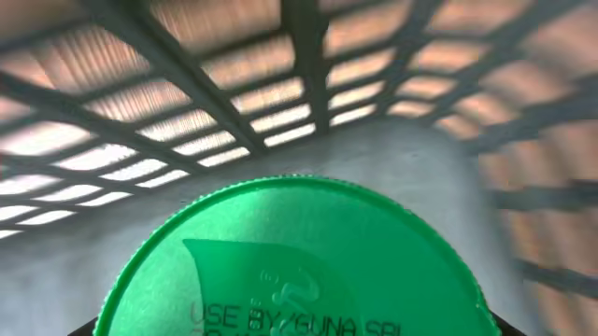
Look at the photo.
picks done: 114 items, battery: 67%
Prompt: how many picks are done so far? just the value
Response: 114 items

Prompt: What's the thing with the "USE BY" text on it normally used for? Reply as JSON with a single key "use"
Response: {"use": "covering and sealing a container"}

Prompt: Does the point at column 64, row 286 fall at a range of less than 80 mm from the camera? Yes or no?
Response: no

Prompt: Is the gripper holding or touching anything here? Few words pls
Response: can't tell, no gripper fingers clearly visible

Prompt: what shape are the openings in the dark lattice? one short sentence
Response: They are roughly rectangular, with some looking skewed from the camera angle.

Prompt: Tell me how far into the scene the green lid at column 299, row 271 sits, measured from the camera. Answer in mm.
Response: That's 54 mm.

